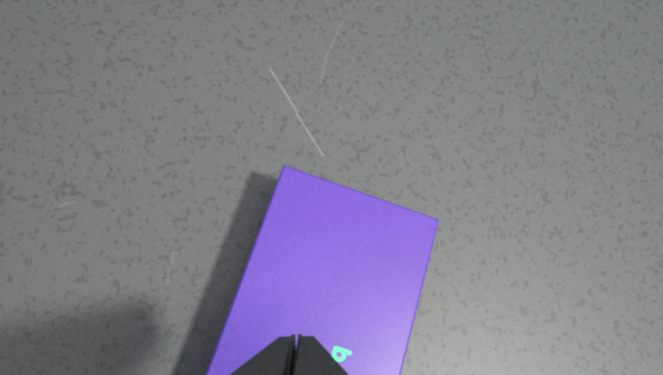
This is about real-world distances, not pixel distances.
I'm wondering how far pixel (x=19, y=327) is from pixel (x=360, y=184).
15.8cm

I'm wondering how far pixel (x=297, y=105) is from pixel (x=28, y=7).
13.9cm

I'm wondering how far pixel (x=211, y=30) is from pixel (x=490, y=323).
19.9cm

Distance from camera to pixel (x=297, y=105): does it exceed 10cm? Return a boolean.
true

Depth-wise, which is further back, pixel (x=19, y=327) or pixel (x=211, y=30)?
pixel (x=211, y=30)

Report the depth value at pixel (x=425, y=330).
24.9cm

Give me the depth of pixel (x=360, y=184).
26.7cm

